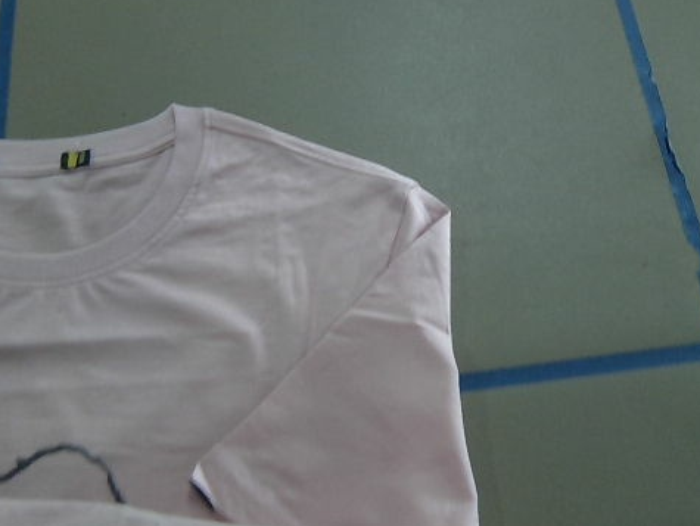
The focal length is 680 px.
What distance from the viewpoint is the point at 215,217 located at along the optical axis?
0.395 metres

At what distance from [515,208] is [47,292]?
264 millimetres

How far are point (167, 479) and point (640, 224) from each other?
29.3cm

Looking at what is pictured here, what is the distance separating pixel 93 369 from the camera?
363mm

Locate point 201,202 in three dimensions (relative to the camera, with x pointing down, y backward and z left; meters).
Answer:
(-0.035, -0.399, 0.085)

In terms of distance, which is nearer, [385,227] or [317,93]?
[385,227]

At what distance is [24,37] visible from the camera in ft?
1.461

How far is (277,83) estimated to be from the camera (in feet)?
1.408

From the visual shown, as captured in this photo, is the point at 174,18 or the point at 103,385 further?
the point at 174,18

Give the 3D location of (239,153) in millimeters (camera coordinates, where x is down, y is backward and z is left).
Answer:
(-65, -410, 65)

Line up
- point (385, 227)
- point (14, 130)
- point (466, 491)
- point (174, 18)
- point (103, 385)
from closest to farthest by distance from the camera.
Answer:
point (466, 491)
point (103, 385)
point (385, 227)
point (14, 130)
point (174, 18)

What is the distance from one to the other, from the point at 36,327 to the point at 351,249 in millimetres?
173

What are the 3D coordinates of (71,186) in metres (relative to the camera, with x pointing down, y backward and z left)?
(-0.044, -0.404, 0.160)

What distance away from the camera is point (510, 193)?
1.303ft

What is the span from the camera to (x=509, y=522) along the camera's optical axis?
0.329m

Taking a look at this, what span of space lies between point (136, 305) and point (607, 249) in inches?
10.41

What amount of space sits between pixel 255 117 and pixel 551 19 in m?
0.204

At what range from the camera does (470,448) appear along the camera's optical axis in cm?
34.3

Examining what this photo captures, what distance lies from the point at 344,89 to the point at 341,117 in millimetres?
20

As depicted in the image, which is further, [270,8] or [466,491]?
[270,8]

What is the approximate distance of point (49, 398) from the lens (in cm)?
35.8

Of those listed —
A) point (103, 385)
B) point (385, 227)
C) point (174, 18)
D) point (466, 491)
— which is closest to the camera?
point (466, 491)

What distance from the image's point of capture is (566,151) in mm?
407
